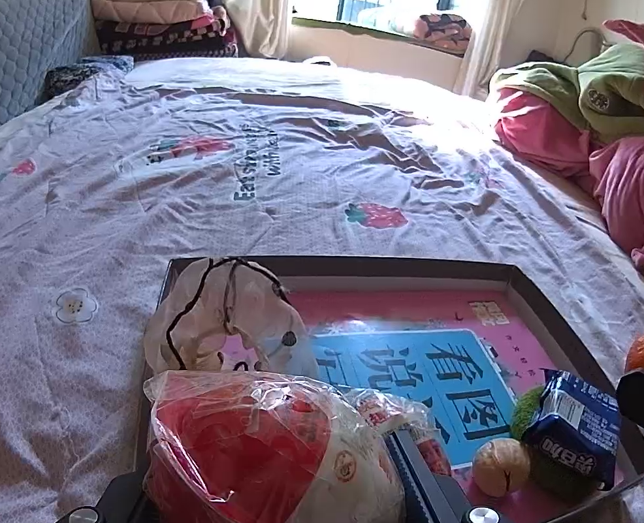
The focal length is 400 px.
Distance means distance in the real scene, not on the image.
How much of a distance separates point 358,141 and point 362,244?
0.312m

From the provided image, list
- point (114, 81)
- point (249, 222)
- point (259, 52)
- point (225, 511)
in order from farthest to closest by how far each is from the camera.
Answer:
point (259, 52)
point (114, 81)
point (249, 222)
point (225, 511)

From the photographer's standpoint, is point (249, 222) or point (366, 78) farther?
point (366, 78)

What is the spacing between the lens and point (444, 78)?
9.035ft

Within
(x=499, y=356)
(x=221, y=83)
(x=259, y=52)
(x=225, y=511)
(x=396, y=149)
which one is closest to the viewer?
(x=225, y=511)

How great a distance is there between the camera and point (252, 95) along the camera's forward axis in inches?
30.71

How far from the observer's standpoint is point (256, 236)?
1.239ft

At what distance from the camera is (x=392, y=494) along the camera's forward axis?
0.078 metres

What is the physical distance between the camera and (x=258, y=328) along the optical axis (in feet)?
0.646

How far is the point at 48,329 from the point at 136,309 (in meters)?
0.067

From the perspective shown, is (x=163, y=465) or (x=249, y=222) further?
(x=249, y=222)

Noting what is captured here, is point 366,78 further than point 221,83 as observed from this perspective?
Yes

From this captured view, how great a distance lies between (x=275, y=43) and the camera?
228.8 cm

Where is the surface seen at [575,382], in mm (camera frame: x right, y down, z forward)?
(157, 66, 204)

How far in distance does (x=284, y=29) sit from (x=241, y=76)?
4.851 ft

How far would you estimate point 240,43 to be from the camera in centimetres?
217.3

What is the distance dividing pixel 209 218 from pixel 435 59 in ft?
9.459

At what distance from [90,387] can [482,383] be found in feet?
0.846

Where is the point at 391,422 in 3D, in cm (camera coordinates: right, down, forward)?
(3.0, 6.7, 15.8)

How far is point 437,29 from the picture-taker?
2.516 metres

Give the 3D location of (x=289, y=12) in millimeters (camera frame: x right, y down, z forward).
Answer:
(-169, -1613, 2229)

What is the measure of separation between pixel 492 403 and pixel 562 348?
96 millimetres

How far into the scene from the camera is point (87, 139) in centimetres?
52.0
